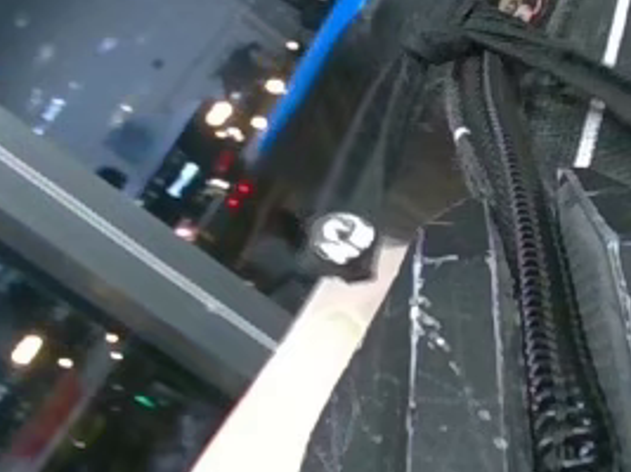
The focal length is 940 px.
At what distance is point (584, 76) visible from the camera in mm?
123

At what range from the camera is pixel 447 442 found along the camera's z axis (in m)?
0.062

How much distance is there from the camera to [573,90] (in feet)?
0.406

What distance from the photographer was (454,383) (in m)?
0.066

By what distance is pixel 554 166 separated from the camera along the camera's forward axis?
0.355ft

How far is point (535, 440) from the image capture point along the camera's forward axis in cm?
6.6

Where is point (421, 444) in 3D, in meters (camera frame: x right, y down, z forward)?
(0.007, 0.014, 0.062)

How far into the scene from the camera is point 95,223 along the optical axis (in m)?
1.015

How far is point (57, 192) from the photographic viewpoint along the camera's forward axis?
997mm

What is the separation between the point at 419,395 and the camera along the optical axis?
0.066 metres

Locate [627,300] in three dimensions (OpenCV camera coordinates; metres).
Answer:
(0.023, 0.005, 0.068)

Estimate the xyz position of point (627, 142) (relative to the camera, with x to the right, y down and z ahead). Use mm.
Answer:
(41, -12, 118)
